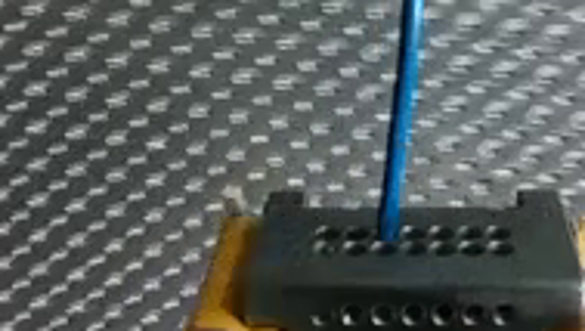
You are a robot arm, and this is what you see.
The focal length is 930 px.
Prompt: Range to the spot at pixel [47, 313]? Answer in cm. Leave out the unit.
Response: 52.0

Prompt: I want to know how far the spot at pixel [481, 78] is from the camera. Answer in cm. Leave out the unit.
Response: 42.1

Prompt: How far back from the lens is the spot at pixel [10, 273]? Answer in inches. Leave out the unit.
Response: 20.2

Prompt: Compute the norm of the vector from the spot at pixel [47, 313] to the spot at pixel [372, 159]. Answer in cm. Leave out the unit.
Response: 20.0

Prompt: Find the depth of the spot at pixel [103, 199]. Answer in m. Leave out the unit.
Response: 0.485

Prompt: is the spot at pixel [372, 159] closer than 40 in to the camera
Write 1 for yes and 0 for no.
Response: 1

